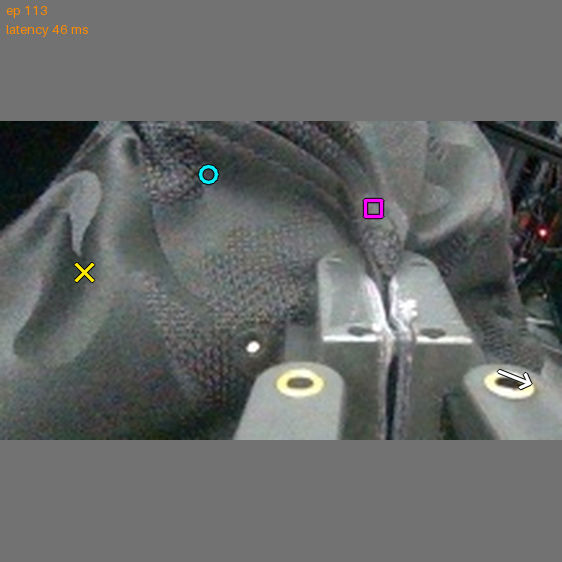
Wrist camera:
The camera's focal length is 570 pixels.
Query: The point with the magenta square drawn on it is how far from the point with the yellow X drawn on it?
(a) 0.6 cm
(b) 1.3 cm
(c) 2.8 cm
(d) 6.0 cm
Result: (d)
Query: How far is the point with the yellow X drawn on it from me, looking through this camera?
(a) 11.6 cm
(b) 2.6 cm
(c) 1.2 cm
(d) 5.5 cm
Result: (a)
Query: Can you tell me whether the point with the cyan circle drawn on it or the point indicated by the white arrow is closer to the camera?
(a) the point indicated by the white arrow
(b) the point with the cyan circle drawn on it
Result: (a)
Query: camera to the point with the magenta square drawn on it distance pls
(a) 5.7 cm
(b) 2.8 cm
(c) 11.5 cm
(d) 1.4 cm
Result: (c)
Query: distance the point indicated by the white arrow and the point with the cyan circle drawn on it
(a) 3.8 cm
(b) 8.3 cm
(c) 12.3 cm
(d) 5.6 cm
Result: (b)
